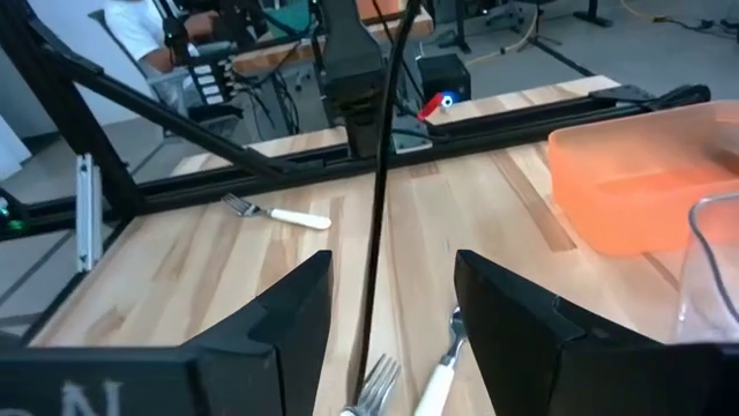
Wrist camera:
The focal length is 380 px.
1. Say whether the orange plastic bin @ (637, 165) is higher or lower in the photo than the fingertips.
higher
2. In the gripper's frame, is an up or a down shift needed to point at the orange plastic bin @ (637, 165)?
down
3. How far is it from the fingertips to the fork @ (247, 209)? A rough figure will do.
roughly 42 cm
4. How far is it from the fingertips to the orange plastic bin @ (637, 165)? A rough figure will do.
roughly 40 cm
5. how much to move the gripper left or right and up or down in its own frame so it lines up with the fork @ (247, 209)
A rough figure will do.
left: 17 cm and down: 12 cm
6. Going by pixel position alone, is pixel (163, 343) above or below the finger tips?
below
